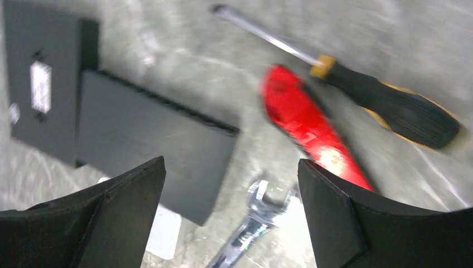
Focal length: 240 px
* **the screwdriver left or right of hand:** Right.
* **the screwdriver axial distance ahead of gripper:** 0.028 metres.
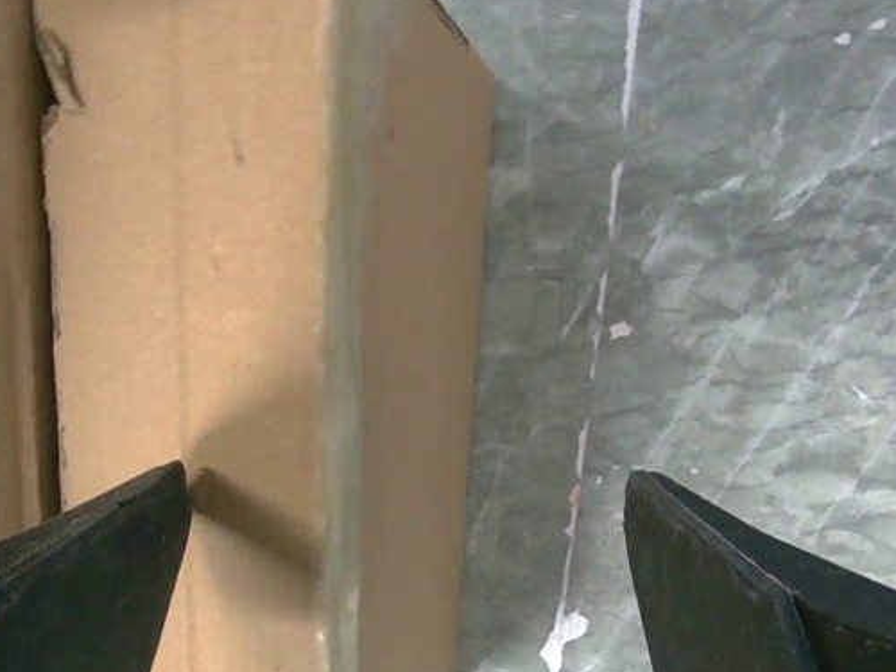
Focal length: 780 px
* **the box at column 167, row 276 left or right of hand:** Left.
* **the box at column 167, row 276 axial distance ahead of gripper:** 0.026 metres.
